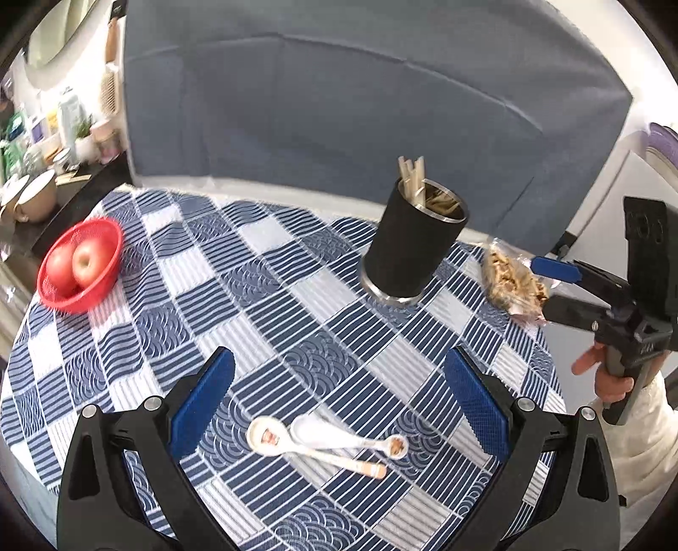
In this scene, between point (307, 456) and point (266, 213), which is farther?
point (266, 213)

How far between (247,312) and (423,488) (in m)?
0.312

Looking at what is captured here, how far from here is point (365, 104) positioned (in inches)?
15.09

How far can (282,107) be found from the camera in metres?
0.392

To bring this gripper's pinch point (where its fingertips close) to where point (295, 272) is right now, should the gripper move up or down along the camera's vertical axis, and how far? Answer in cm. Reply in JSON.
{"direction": "up", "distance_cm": 4.0}

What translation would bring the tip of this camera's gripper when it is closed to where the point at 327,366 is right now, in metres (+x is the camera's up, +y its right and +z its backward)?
(-0.074, -0.012, -0.172)

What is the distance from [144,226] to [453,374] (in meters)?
0.498

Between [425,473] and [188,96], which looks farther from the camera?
[188,96]

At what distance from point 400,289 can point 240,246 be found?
0.254m

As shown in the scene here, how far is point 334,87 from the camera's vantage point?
1.192 ft

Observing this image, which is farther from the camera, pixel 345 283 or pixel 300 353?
pixel 345 283

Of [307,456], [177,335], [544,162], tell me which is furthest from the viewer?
[544,162]

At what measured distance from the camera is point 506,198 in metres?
0.494

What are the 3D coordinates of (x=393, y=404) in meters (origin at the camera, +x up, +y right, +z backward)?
(-0.155, 0.066, -0.284)

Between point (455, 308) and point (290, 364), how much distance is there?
282 mm

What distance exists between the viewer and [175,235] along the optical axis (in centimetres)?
37.8

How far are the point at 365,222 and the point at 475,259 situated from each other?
25.4 centimetres

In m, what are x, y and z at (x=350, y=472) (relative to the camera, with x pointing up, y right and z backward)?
(-0.209, 0.013, -0.220)

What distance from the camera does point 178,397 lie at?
0.230 ft

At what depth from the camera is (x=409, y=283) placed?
0.359 meters

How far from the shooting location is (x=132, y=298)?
0.286 metres

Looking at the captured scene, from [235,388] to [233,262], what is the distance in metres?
0.189

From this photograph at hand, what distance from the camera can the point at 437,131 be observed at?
40.8cm

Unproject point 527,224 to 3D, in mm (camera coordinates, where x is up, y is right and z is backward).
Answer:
(133, 488, -536)

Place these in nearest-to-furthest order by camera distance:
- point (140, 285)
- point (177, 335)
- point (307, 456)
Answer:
point (307, 456), point (177, 335), point (140, 285)

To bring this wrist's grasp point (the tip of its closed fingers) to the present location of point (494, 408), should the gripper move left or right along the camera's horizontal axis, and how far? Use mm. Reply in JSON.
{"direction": "right", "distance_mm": 52}

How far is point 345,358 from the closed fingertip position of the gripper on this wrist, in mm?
196
